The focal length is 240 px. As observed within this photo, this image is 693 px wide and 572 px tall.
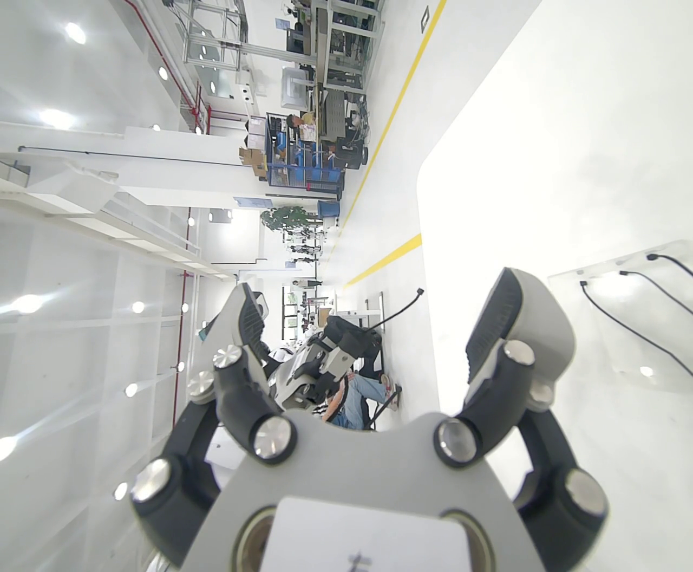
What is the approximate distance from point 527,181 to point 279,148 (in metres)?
5.258

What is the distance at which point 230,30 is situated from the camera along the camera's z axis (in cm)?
345.0

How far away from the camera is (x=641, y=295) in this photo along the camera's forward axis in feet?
0.635

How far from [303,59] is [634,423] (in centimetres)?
476.2

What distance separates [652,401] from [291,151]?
17.298 ft

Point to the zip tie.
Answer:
(398, 312)

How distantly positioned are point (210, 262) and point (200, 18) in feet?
16.336

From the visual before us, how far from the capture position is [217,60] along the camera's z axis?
328.2 cm

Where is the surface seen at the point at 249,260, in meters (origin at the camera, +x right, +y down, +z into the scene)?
(-3.233, -0.185, 6.590)

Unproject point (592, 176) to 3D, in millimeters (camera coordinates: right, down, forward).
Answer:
(211, -86, 227)

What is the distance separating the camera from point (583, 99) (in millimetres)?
234

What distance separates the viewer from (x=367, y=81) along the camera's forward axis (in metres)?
3.458

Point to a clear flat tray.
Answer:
[622,347]

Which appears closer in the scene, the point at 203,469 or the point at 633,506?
the point at 203,469

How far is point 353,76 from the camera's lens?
366.7 centimetres

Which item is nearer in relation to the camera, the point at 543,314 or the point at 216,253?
the point at 543,314

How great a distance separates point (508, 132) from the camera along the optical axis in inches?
12.61

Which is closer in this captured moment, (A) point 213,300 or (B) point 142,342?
(B) point 142,342

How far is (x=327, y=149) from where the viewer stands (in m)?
4.022
